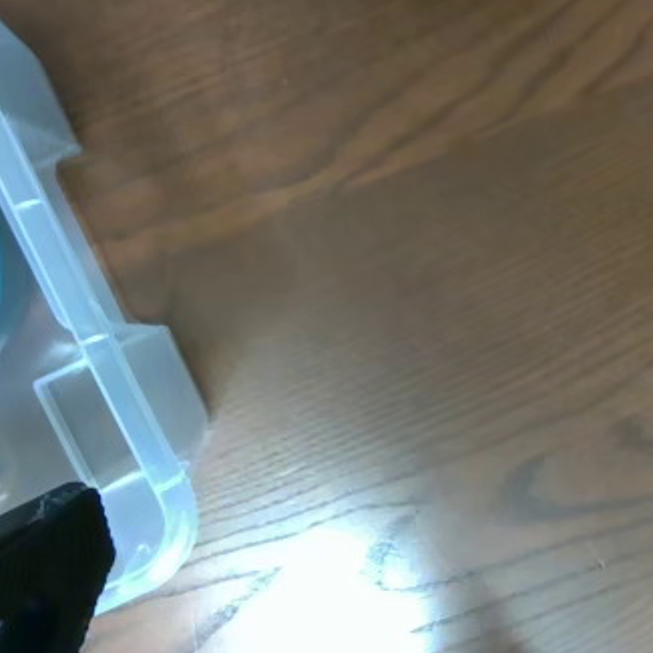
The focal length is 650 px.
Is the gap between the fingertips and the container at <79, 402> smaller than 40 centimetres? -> yes
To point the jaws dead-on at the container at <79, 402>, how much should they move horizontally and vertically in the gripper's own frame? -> left: 17.7 centimetres, then down: 11.8 centimetres
